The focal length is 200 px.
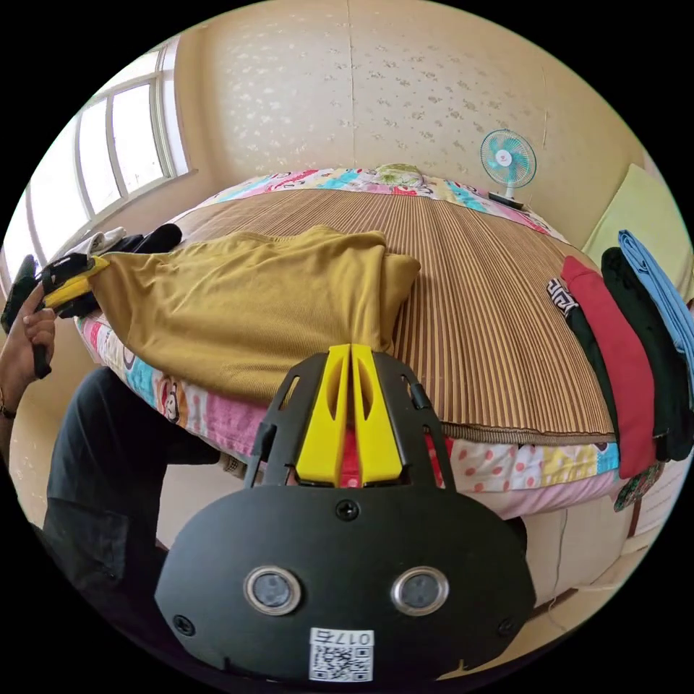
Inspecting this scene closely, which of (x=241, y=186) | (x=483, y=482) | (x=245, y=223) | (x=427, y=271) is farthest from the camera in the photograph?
(x=241, y=186)

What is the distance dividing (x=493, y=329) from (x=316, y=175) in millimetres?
1493

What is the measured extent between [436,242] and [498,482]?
448 mm

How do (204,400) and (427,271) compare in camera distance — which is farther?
(427,271)

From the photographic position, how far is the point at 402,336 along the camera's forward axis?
22.9 cm

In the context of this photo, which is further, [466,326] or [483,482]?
[466,326]

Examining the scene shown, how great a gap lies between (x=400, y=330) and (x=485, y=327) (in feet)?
0.430

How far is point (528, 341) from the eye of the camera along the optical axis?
0.227 m

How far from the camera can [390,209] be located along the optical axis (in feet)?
1.766

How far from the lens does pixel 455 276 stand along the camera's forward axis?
1.034 feet

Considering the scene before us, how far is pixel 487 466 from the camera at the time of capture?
14.6 cm

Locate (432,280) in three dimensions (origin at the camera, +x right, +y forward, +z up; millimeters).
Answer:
(138, 297, 117)

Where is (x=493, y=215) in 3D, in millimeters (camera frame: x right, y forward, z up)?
(636, 615, 601)

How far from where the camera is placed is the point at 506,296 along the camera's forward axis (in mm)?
286

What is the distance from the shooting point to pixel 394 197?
25.26 inches

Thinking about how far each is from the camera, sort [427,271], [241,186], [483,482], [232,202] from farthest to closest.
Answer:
[241,186]
[232,202]
[427,271]
[483,482]

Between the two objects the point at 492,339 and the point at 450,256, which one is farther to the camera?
the point at 450,256

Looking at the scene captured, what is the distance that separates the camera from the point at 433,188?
0.850m

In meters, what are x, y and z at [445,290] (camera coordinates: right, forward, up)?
(0.153, 0.282, 0.098)

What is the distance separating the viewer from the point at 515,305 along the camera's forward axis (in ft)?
0.899

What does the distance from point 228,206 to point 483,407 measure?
118.1cm

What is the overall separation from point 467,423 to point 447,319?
13.9cm

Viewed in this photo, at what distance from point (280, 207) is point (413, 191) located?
0.617 m
